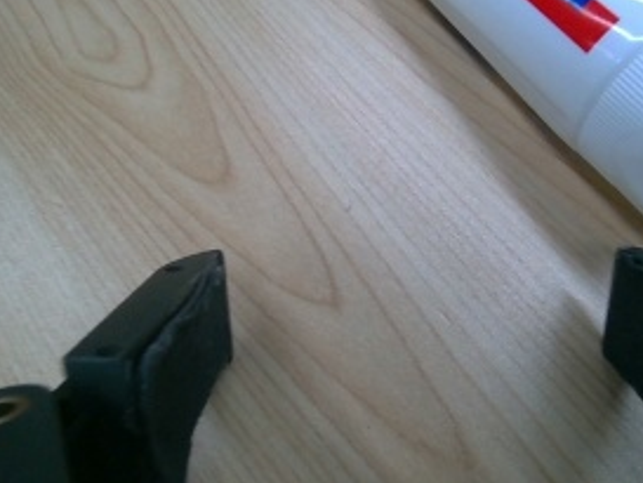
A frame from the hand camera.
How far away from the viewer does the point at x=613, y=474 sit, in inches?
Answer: Around 3.6 in.
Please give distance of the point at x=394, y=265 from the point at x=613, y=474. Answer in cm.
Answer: Around 5.9 cm.
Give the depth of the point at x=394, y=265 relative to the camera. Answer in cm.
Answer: Around 11.1 cm.
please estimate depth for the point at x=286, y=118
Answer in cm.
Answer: Around 12.8 cm.
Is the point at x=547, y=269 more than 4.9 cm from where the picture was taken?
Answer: Yes.
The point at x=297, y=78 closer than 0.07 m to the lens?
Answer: No.
